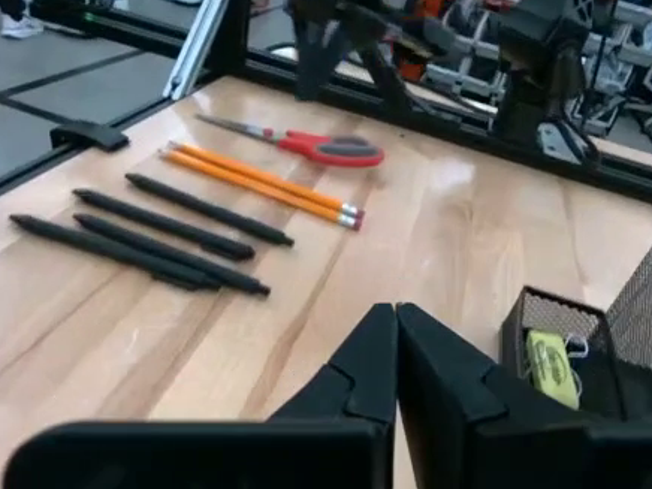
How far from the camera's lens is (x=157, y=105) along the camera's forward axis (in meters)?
0.49

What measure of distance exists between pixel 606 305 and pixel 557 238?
0.278 ft

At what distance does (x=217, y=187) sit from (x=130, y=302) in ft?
0.45

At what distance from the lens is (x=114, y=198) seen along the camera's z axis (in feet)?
1.14

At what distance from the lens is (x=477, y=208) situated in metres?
0.44

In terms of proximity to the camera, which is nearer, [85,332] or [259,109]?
[85,332]

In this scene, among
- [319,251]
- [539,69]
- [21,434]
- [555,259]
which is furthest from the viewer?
[539,69]

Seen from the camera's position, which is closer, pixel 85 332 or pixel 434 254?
pixel 85 332

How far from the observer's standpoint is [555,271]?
15.12 inches

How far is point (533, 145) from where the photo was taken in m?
0.54

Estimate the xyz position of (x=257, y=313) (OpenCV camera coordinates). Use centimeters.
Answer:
(-4.0, 4.1, 29.3)

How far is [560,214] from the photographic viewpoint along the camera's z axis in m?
0.46

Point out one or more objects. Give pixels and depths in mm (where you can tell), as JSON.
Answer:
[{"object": "red-handled scissors", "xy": [313, 145], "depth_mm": 458}, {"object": "black mesh organizer", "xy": [642, 343]}]

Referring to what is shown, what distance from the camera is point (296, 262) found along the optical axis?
0.34 metres

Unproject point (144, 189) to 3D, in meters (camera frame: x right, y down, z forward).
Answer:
(-0.136, -0.042, 0.370)

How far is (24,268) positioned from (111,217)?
67 mm

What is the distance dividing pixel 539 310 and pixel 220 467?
0.942ft

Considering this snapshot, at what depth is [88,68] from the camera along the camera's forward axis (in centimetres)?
269.9
